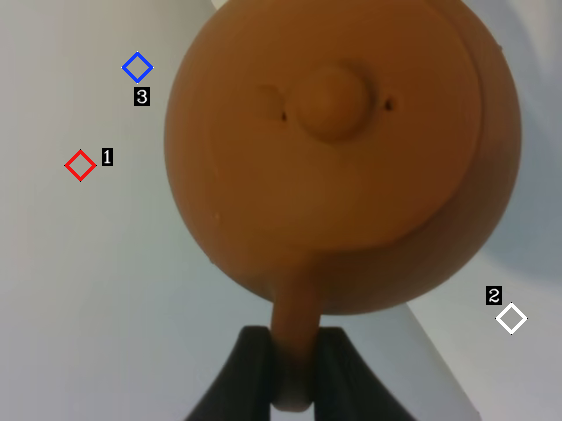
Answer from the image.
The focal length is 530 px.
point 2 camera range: 250 mm
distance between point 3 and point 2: 274 mm
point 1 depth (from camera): 358 mm
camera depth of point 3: 362 mm
